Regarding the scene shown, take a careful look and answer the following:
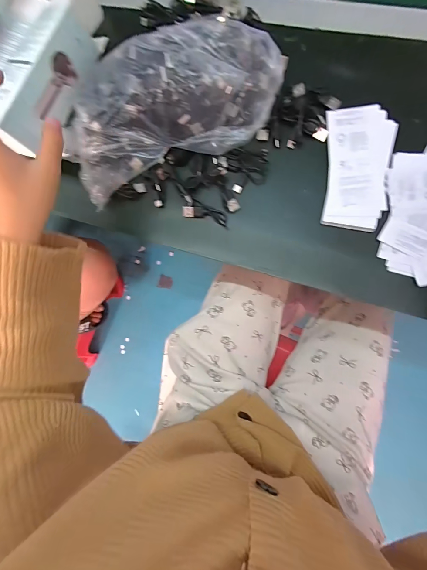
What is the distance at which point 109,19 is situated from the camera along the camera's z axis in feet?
1.410

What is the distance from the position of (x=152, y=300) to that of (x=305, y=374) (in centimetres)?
79.8

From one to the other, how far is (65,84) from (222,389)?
0.457m

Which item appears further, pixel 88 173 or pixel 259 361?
pixel 259 361

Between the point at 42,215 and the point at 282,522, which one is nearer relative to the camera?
the point at 282,522

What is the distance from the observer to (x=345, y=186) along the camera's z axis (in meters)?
0.327

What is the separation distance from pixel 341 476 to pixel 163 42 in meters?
0.579

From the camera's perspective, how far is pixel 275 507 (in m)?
0.245

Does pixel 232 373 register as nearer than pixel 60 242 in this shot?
No

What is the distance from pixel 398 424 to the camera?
37.27 inches

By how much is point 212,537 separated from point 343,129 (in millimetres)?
406

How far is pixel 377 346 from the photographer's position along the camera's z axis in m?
0.479

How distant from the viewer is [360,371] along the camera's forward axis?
0.465 meters

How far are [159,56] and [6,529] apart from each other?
0.406m

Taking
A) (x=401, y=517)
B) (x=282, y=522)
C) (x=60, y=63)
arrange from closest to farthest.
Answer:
(x=282, y=522)
(x=60, y=63)
(x=401, y=517)

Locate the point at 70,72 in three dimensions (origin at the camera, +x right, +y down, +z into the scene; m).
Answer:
(-0.175, -0.259, 0.363)

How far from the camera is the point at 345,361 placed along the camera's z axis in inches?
18.65

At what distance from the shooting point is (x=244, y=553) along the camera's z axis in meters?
0.205

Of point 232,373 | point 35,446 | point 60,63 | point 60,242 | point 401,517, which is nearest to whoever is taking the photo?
point 35,446

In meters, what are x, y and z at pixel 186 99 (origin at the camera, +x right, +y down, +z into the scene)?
(-0.029, -0.194, 0.309)

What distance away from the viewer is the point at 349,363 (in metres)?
0.471

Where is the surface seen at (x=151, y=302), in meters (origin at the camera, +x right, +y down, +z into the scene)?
(-0.250, 0.069, 1.180)

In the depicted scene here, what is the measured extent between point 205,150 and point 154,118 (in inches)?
2.56
